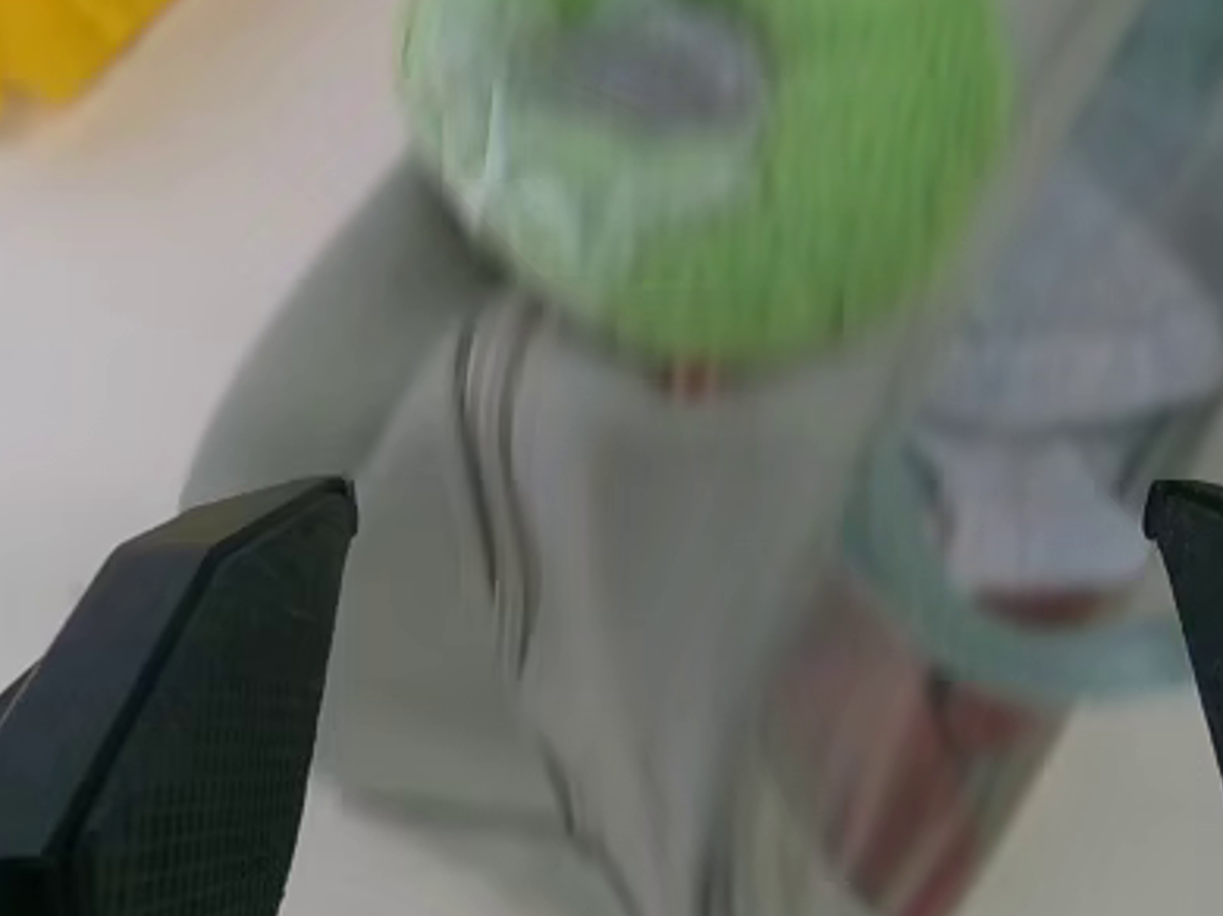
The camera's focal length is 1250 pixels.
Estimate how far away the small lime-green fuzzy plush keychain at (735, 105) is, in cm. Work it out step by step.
True span ≈ 5.6 cm
Opposite edges: (453, 202), (996, 16)
Span in pixels = √((996 − 453)² + (202 − 16)²) = 574 px
Depth = focal length × true span ÷ span in pixels = 1250 × 5.6 ÷ 574 = 12.2 cm
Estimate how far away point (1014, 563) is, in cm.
24.6
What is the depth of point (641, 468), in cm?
11.9
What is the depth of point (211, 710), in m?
0.073
